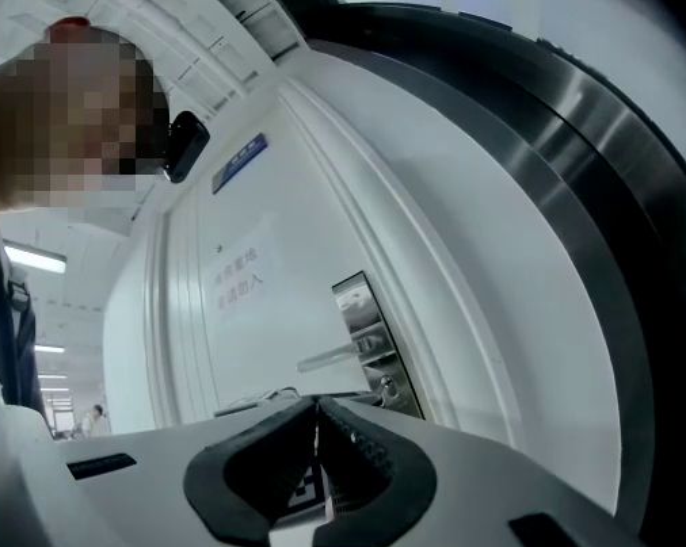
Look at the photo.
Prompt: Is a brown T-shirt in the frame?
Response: no

Prompt: What depth does the camera see the lock plate at? Answer in centimeters.
Response: Around 33.7 centimeters.

Prompt: Give a pixel on the handle, and its distance along the optical axis in centimeters.
Response: (328, 358), 34.9 centimeters

Prompt: Looking at this photo, what's the depth of the spot at pixel (193, 303)? Answer in centimeters.
Response: 55.1 centimeters or so.

Prompt: The spot at pixel (442, 398) is it farther from camera than the spot at pixel (140, 408)?
Response: no

